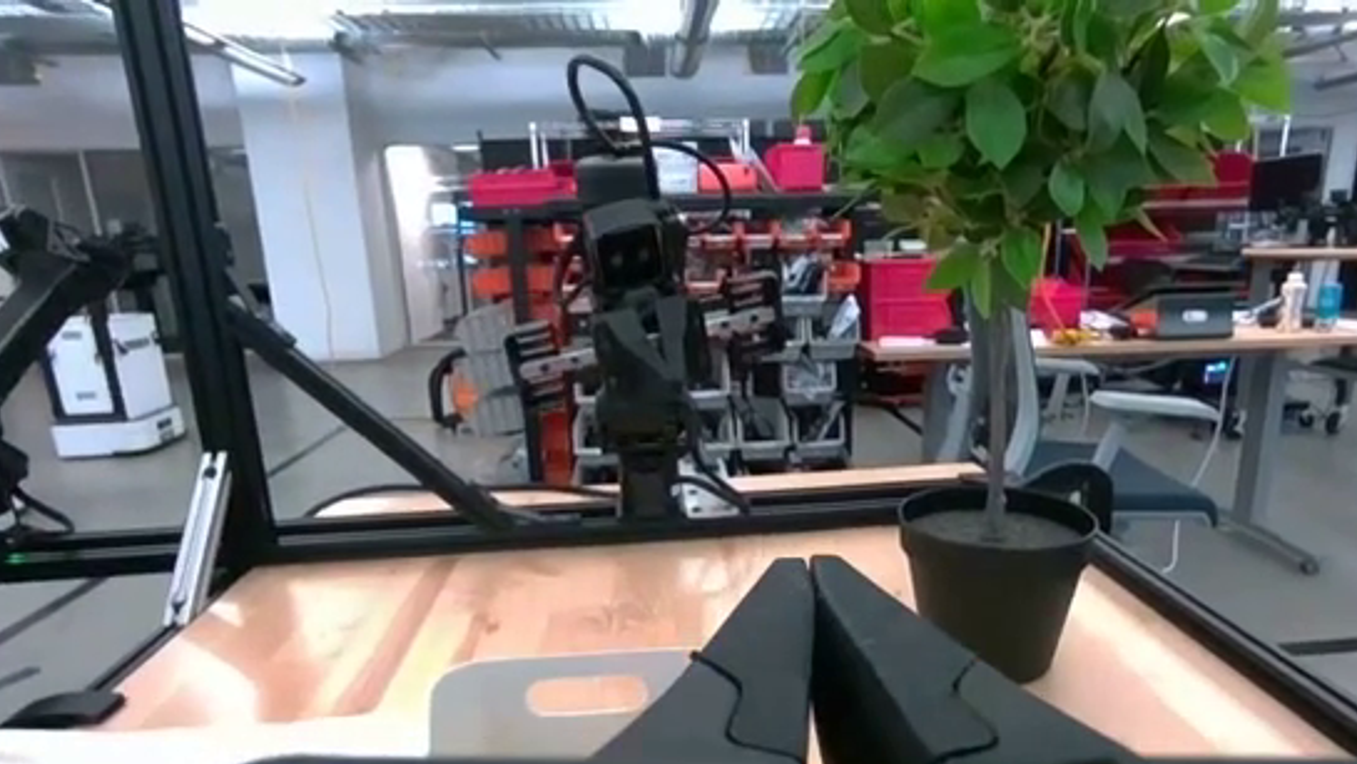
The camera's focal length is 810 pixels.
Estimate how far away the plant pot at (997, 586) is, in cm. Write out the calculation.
Actual size ≈ 10.2 cm
Edge pixels: (902, 540), (1068, 599)
Apparent size = √((1068 − 902)² + (599 − 540)²) = 176 px
Distance from the camera = focal length × actual size / apparent size = 810 × 10.2 / 176 = 46.9 cm
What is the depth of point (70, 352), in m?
3.689
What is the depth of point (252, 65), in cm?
471.9
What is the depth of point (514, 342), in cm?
52.7
